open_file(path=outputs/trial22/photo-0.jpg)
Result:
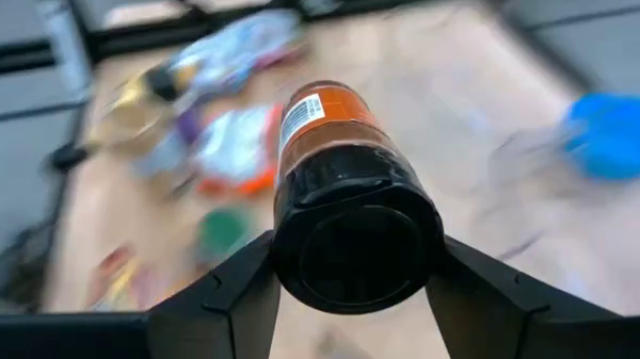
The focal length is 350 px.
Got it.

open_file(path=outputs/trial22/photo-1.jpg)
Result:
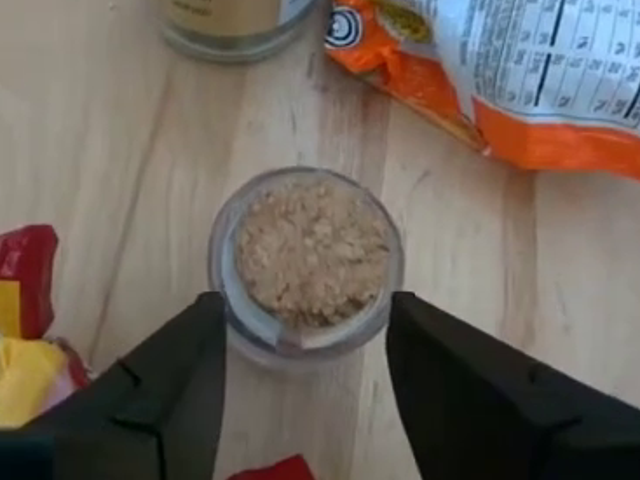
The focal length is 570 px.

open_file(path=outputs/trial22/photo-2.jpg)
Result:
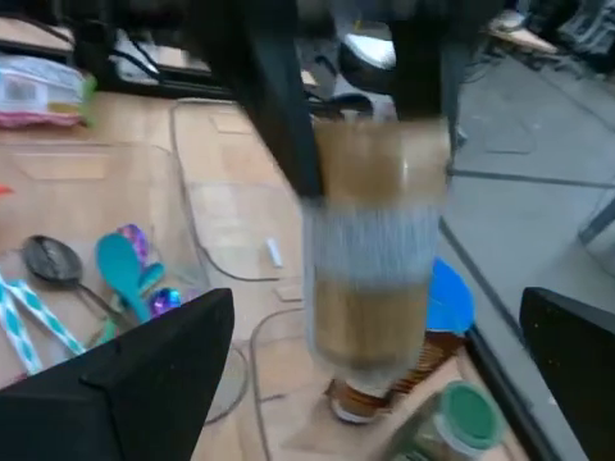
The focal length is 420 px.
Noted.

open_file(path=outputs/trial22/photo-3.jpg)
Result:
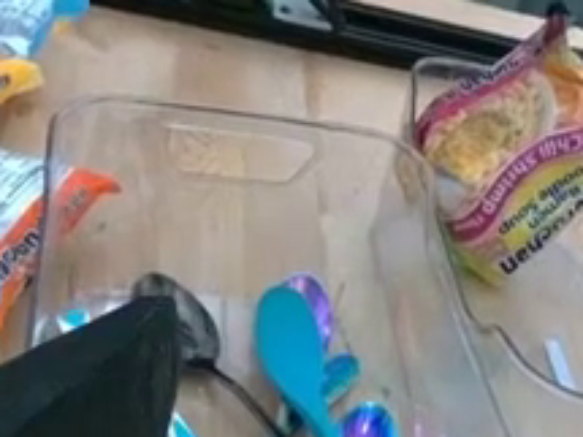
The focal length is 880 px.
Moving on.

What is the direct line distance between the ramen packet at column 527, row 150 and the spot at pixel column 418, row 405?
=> about 15.0 cm
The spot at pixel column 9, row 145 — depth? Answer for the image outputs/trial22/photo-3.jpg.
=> about 52.6 cm
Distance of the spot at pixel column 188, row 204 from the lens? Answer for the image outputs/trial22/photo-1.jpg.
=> about 16.4 cm
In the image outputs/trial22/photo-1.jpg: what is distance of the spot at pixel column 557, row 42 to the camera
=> about 14.7 cm
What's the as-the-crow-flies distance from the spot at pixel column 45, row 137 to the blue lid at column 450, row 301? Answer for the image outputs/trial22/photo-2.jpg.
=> about 50.0 cm
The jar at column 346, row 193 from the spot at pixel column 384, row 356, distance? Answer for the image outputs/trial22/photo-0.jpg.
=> about 28.3 cm
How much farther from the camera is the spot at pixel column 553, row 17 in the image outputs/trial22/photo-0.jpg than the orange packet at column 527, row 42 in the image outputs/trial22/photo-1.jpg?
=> 197.6 cm
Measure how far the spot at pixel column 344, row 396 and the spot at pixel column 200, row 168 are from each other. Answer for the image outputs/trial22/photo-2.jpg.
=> about 34.3 cm
